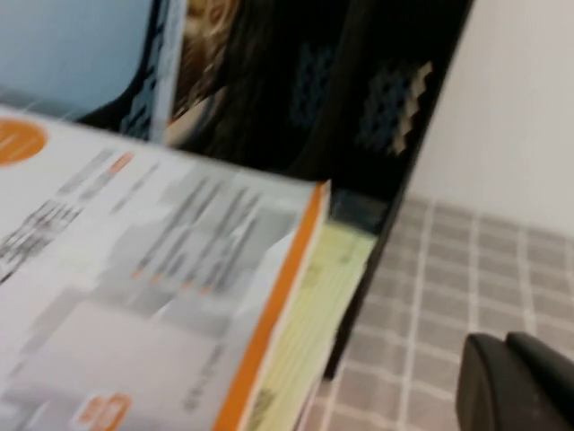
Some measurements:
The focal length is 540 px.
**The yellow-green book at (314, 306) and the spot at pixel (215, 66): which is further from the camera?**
The spot at pixel (215, 66).

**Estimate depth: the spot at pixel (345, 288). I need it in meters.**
Close to 0.275m.

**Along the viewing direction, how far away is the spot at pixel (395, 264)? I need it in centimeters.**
I'd estimate 52.2cm.

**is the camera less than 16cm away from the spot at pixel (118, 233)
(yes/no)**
No

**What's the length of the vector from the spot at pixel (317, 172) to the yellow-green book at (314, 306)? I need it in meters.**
About 0.256m, straight-line.

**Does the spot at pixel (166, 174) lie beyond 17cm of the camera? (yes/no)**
Yes

